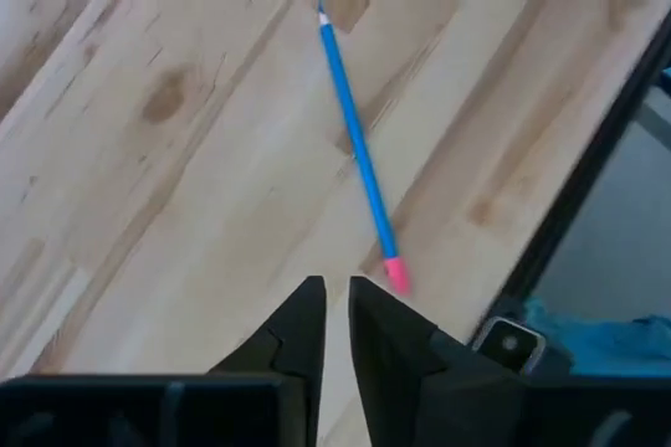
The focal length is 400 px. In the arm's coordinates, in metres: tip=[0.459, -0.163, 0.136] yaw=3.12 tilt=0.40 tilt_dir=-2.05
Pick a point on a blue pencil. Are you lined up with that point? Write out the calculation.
Blue pencil: pixel (356, 142)
Spot straight below the gripper: (280, 259)
Gap right in the picture ≈ 0.046 m
Gap up in the picture ≈ 0.073 m
Picture right, in the arm's axes = (cos(yaw), sin(yaw)) = (cos(3.12), sin(3.12)) = (-1.000, 0.022)
Picture up, in the arm's axes = (-sin(yaw), cos(yaw)) = (-0.022, -1.000)
Move = gap right × picture right + gap up × picture up = 0.046 × (-1.000, 0.022) + 0.073 × (-0.022, -1.000) = (-0.048, -0.072) m
Target = tip + move = (0.459, -0.163) + (-0.048, -0.072) = (0.411, -0.235) m
Length of the move = √((-0.048)² + (-0.072)²) = 0.087 m
Lined up (within 0.02 m)? 0.087 ≥ 0.02, so no
